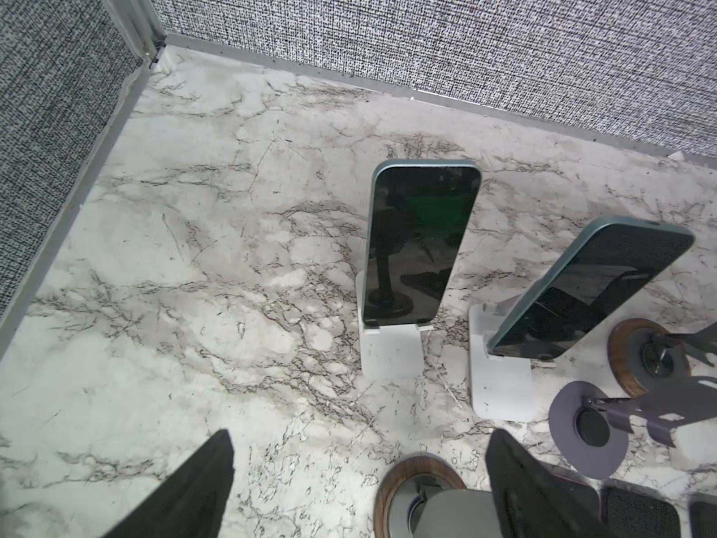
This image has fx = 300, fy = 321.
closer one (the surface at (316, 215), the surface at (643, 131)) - The surface at (316, 215).
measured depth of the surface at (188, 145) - 37.2 cm.
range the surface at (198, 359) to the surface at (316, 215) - 19.1 cm.
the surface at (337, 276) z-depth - 33.7 cm.
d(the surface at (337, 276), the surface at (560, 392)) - 26.4 cm.
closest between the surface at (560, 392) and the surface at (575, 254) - The surface at (575, 254).
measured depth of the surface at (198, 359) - 29.4 cm.
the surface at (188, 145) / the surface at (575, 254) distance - 41.4 cm.
